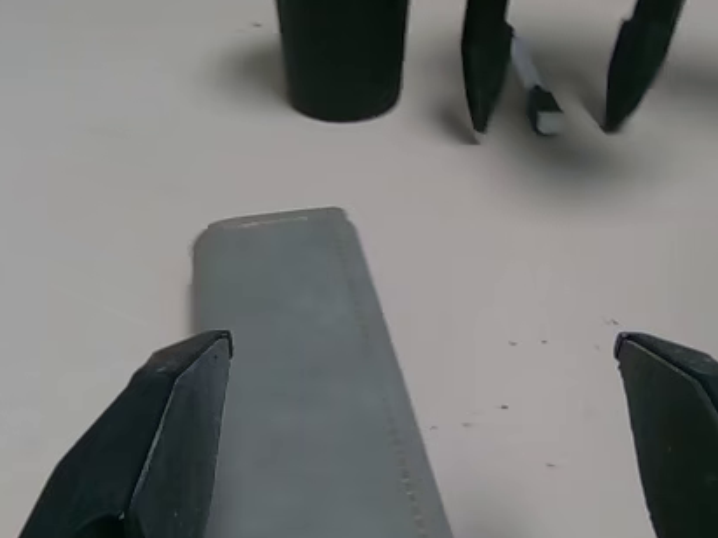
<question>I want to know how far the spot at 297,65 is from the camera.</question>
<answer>~0.339 metres</answer>
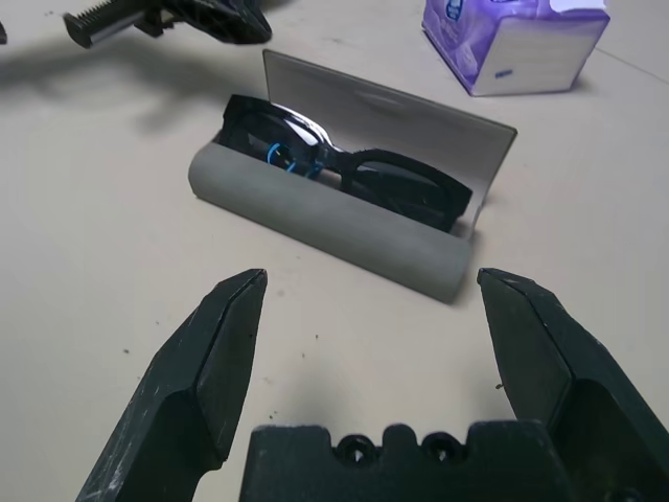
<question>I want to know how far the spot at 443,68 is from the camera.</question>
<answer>~0.354 metres</answer>
